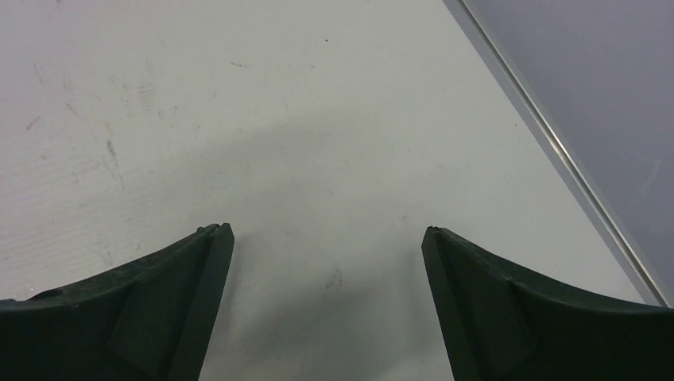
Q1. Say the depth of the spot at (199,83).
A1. approximately 203mm

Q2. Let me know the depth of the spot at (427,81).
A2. approximately 249mm

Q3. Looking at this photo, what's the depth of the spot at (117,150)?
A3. approximately 177mm

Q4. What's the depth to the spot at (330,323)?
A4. approximately 172mm

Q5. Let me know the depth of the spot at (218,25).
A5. approximately 221mm

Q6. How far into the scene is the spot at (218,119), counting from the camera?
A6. approximately 197mm

